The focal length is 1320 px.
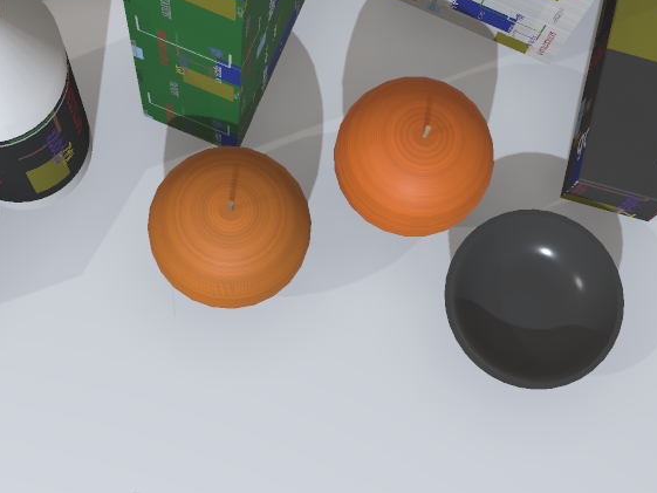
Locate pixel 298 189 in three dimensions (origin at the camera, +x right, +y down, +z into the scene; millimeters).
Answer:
(-14, -26, 608)

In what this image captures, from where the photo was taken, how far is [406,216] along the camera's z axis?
23.91 inches

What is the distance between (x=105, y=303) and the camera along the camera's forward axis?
64.0 cm

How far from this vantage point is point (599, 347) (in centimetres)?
63.4

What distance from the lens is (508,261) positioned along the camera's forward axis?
0.656 m

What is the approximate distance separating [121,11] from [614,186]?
0.263 meters

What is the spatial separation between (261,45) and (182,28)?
2.45 inches

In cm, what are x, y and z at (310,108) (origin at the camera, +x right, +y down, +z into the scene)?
(-0.9, -7.0, 67.0)

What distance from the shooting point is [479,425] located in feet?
2.105

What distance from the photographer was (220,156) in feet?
1.963

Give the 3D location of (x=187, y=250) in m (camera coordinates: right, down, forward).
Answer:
(-0.062, 0.002, 0.585)

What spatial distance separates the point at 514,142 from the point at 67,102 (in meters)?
0.236

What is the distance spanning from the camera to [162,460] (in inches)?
24.65

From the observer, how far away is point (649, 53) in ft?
2.138

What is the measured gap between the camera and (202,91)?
1.933 feet
